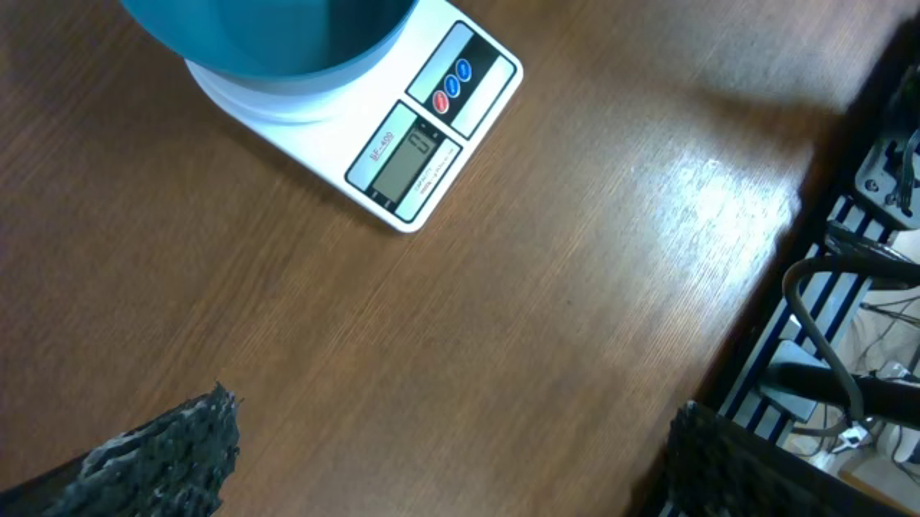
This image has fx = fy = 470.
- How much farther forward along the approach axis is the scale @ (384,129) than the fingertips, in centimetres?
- 25.4 cm
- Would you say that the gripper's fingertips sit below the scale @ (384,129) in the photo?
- yes
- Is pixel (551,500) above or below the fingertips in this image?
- below
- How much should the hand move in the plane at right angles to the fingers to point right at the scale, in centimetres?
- 5.2 cm left, 1.1 cm up
